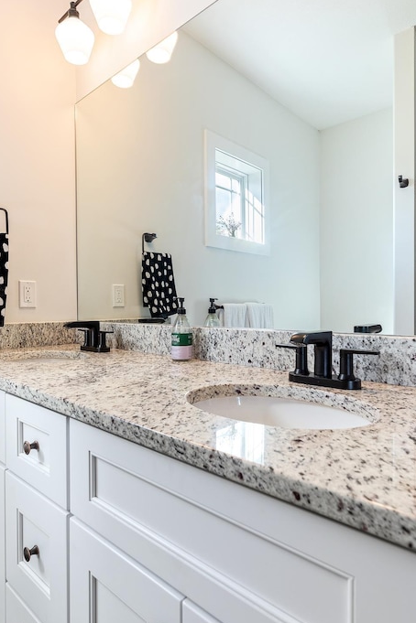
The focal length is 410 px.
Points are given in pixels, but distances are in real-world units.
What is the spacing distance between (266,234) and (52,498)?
868 mm

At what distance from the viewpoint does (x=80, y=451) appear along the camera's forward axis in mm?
752

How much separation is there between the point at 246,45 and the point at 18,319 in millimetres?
1323

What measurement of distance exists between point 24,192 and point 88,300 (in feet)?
1.73

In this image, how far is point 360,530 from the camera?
0.38 metres

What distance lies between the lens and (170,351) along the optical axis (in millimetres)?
1430

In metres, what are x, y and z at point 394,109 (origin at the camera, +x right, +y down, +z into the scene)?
(0.42, -0.46, 0.96)

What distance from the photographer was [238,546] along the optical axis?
0.49 metres

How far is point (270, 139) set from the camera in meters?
1.21

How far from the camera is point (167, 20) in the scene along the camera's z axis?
151 cm

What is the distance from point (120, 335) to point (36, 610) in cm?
101

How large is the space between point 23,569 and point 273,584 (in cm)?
75

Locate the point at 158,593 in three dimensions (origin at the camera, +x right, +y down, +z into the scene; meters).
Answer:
(-0.07, 0.40, 0.58)

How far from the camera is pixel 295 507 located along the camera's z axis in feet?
1.42

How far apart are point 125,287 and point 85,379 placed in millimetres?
793

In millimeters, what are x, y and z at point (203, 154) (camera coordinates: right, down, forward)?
(-15, -538, 1428)

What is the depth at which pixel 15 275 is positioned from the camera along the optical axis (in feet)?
5.63

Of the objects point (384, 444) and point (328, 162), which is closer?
point (384, 444)

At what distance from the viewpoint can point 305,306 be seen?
3.63 ft

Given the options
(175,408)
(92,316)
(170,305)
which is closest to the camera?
(175,408)

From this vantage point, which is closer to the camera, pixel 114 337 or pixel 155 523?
pixel 155 523

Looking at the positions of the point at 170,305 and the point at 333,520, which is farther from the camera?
the point at 170,305

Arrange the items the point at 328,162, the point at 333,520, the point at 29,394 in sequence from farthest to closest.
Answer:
the point at 328,162
the point at 29,394
the point at 333,520
